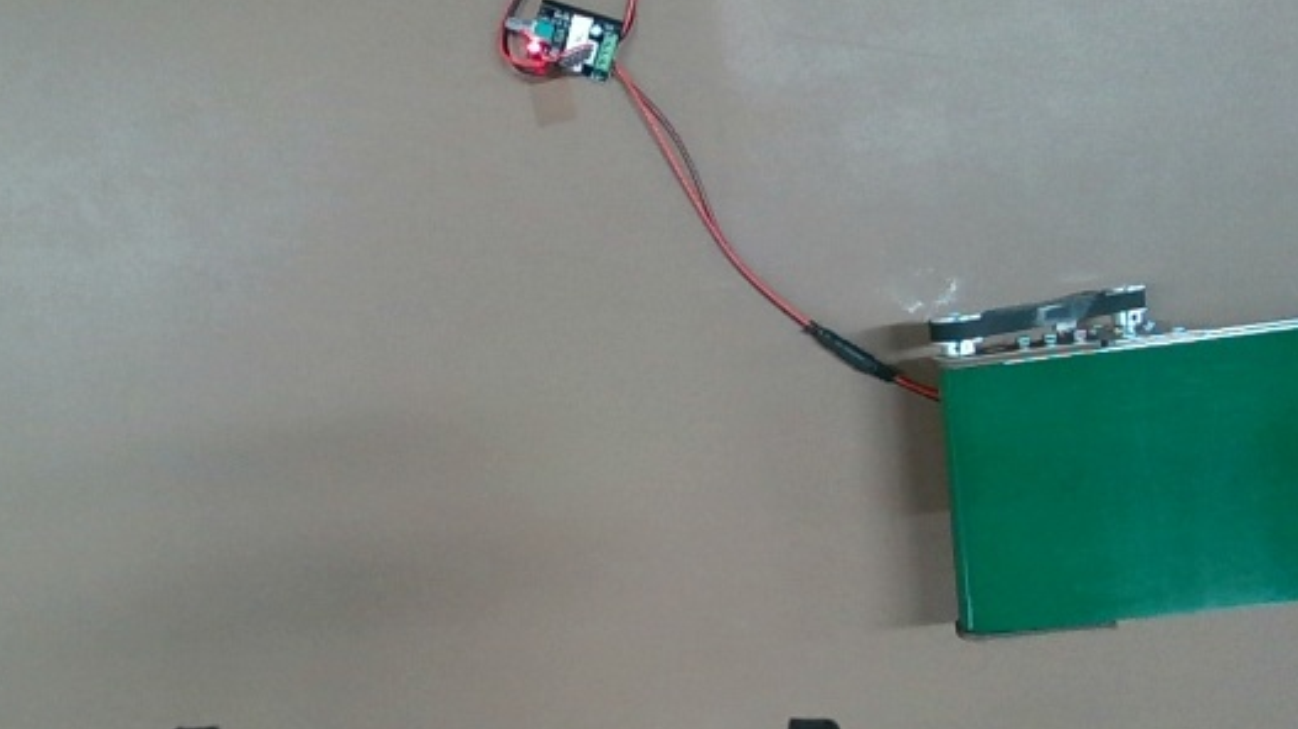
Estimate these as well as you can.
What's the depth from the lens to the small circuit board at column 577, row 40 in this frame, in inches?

about 21.3 inches

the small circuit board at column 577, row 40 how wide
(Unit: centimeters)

about 3.4 centimeters

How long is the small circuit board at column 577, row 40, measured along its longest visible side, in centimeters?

about 5.6 centimeters

